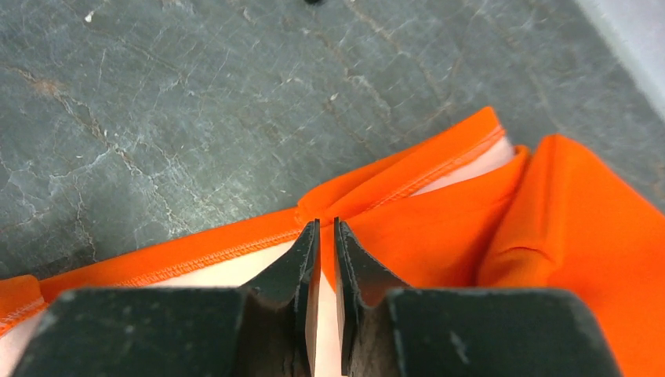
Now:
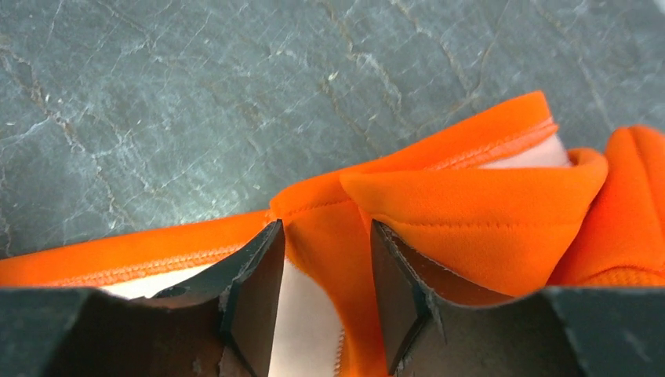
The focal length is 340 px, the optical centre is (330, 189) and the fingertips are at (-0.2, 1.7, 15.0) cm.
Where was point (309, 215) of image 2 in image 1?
[328, 210]
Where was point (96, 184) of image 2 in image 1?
[155, 200]
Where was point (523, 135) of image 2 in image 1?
[476, 146]
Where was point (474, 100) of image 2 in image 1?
[448, 107]
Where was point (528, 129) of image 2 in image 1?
[481, 141]
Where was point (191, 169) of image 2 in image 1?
[229, 181]
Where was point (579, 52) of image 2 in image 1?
[528, 61]
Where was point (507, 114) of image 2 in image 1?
[466, 130]
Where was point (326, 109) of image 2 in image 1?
[331, 124]
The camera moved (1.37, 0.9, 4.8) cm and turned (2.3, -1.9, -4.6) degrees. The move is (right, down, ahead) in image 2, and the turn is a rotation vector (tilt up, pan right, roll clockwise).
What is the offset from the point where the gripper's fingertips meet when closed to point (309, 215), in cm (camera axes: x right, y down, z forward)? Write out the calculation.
In image 1: (328, 210)
Lens distortion: small
Corrected for the turn = (328, 210) rotated by (-2.3, 1.9, 4.6) degrees = (337, 224)
Parallax in x = 337 − 309 = 28 px
Pixels from centre = 337 − 330 = 7 px
Depth = (focal length × move right − pixels from centre × move ahead) ÷ parallax = (340 × 1.37 − 7 × 4.8) ÷ 28 = (465.8 − 33.6) ÷ 28 = 432.2 ÷ 28 = 15.4 cm
Right of the camera = (x − centre x) × depth ÷ focal length = (309 − 330) × 15.4 ÷ 340 = -1.0 cm
Down from the camera = (y − centre y) × depth ÷ focal length = (215 − 189) × 15.4 ÷ 340 = 1.2 cm
Offset = (right, down, depth) − fingertips = (-1.0, 1.2, 15.4) − (-0.2, 1.7, 15.0) = (-0.8, -0.5, 0.4) cm
Between the fingers? maybe
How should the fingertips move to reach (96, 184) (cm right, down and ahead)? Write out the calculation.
In image 1: (155, 200)
Lens distortion: small
Corrected for the turn = (155, 200) rotated by (-2.3, 1.9, 4.6) degrees = (168, 200)
Parallax in x = 168 − 96 = 72 px
Pixels from centre = 168 − 330 = -162 px
Depth = (focal length × move right − pixels from centre × move ahead) ÷ parallax = (340 × 1.37 − (-162) × 4.8) ÷ 72 = (465.8 − (-777.6)) ÷ 72 = 1243.4 ÷ 72 = 17.3 cm
Right of the camera ≈ -12.1 cm
Down from the camera ≈ -0.2 cm
Offset = (right, down, depth) − fingertips = (-12.1, -0.2, 17.3) − (-0.2, 1.7, 15.0) = (-11.9, -1.9, 2.3) cm
Between the fingers? no
